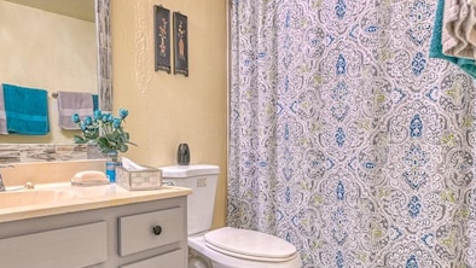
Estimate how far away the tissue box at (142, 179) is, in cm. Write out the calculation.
Opposite edges: (116, 177), (162, 180)
Physical size ~ 17.5 cm
Apparent size = sqrt((162 - 116)**2 + (180 - 177)**2) = 46 px
Focal length ~ 350 px
Distance from the camera = focal length * physical size / apparent size = 350 * 17.5 / 46 = 133.2 cm
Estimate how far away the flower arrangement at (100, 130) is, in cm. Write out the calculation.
Opposite edges: (75, 142), (133, 142)
Physical size ~ 26.5 cm
Apparent size = 133 - 75 = 58 px
Distance from the camera = focal length * physical size / apparent size = 350 * 26.5 / 58 = 159.9 cm
